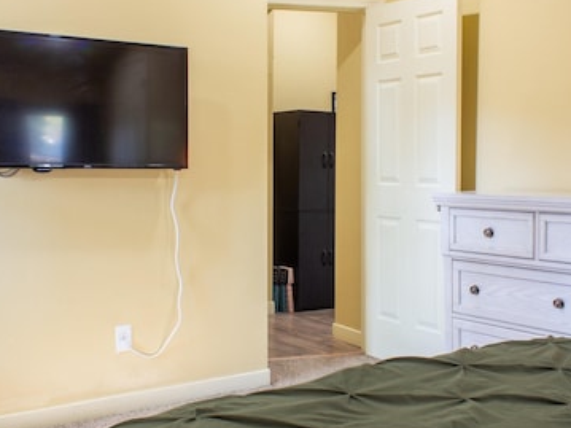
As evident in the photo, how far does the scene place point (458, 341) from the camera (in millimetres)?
3444

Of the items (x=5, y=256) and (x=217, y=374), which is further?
(x=217, y=374)

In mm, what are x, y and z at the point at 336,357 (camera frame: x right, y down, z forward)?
(314, 878, 4554)

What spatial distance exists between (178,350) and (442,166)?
1.72m

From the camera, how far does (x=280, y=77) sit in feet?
21.6

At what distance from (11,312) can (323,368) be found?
1818 millimetres

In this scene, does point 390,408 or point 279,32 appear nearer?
point 390,408

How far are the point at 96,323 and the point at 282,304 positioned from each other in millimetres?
2921

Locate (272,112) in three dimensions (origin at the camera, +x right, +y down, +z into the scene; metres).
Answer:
(-0.11, -0.89, 6.42)

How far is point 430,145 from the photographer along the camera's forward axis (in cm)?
411

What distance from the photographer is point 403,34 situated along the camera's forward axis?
167 inches

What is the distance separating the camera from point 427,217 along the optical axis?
4.14 meters

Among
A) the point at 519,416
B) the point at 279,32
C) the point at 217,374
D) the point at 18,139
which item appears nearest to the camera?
the point at 519,416

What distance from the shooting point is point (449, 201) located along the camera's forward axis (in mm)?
3458

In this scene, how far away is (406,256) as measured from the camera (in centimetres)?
428

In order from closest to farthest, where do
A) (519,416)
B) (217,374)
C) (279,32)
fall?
(519,416)
(217,374)
(279,32)

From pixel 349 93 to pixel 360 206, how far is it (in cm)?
76

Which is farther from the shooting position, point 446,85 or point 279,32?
point 279,32

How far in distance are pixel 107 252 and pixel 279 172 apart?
3.11m

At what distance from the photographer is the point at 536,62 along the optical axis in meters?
3.68

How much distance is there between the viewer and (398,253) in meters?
4.33

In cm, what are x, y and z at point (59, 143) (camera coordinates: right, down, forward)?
(-95, -30, 311)

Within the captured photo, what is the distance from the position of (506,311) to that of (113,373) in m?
1.81
